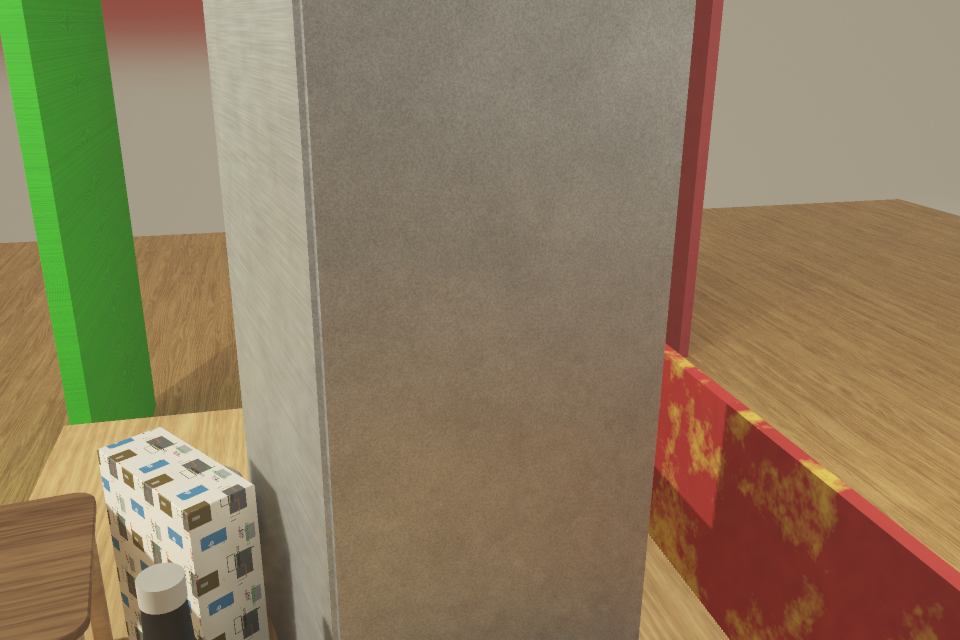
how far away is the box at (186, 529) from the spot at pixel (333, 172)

About 347 mm apart.

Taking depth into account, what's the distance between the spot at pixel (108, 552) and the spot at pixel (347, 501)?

About 558 mm, straight-line.

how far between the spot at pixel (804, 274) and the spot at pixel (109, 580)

The distance is about 3980 mm.

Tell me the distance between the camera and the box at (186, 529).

Depth: 644 mm.

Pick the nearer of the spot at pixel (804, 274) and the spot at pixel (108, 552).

That's the spot at pixel (108, 552).

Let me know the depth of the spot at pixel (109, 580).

Around 886 mm.

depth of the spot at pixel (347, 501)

514 mm from the camera.

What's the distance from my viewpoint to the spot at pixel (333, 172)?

Estimated at 446 mm.

